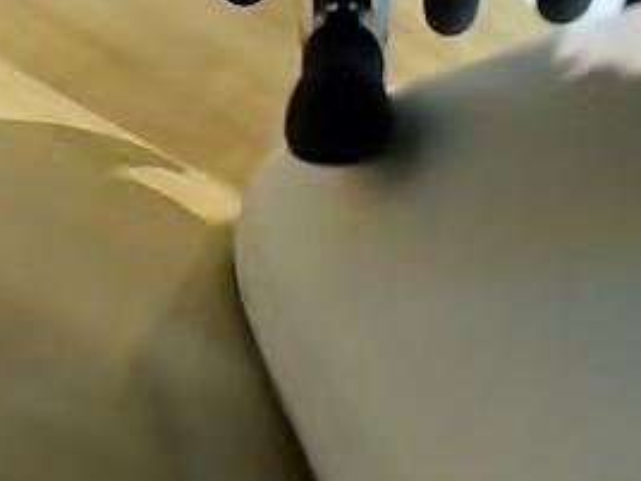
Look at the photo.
How far does the spot at pixel (424, 254) lie from the point of view of this shot (cm)? approx. 9.3 cm
How far would I have to move to get from the spot at pixel (424, 254) to the spot at pixel (508, 259) in a straight line (cm)? approx. 1.1 cm
Hey, which is nearer the camera, the spot at pixel (627, 135) or the spot at pixel (273, 242)? the spot at pixel (627, 135)
Ranking the spot at pixel (508, 259) and the spot at pixel (178, 427) by distance from the camera, which comes out farther? the spot at pixel (178, 427)
What's the as-the-crow-flies distance from the spot at pixel (627, 135) to the spot at pixel (53, 458) (cm)? approx. 7.8 cm
